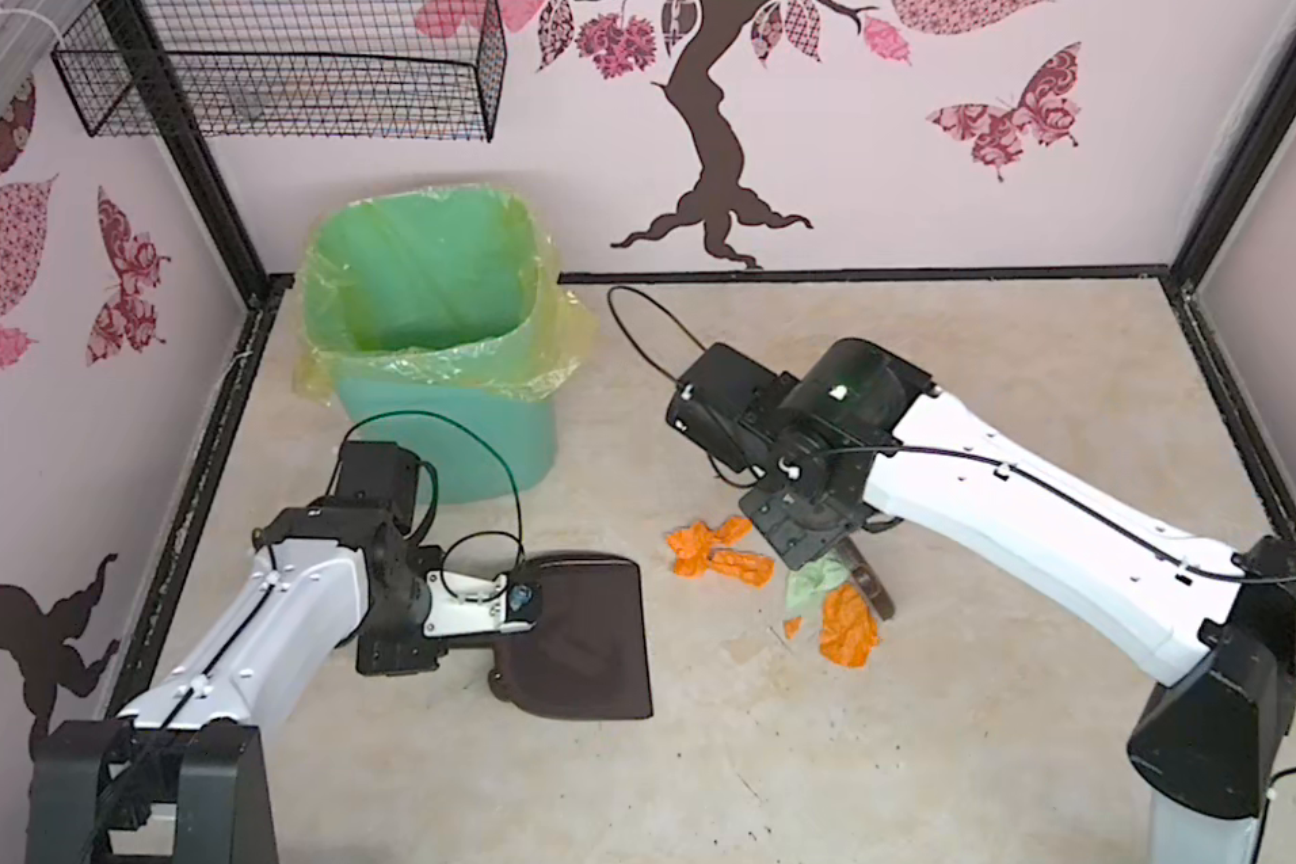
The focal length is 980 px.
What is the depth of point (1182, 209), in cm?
122.9
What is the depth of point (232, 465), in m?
1.065
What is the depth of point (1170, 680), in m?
0.482
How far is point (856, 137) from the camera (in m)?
1.145
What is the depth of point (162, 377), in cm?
106.6
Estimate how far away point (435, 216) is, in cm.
95.4
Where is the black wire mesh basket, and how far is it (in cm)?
(288, 34), 96.4 cm
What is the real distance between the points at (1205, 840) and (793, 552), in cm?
29.4
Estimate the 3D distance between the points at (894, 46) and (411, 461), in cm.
67.3
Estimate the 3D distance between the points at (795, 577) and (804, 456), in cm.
46.0
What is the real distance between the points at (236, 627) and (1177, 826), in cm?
54.7
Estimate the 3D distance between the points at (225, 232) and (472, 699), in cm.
63.8
